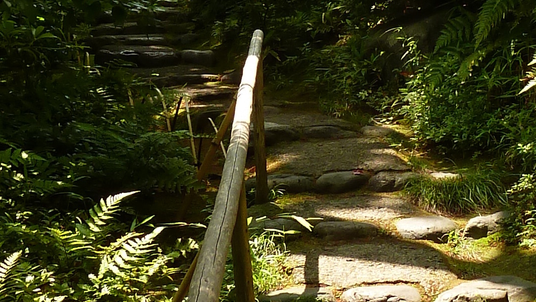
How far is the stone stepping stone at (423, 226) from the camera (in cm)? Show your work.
Edge pixels: (392, 228), (460, 228)
Real size ≈ 38.3 cm
Apparent size = 460 − 392 = 68 px
Focal length ≈ 1200 px
Depth = focal length × real size ÷ apparent size = 1200 × 38.3 ÷ 68 = 675.9 cm
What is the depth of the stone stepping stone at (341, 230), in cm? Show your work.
Edge pixels: (311, 223), (381, 230)
Real size ≈ 39.1 cm
Apparent size = √((381 − 311)² + (230 − 223)²) = 70 px
Depth = focal length × real size ÷ apparent size = 1200 × 39.1 ÷ 70 = 670.3 cm
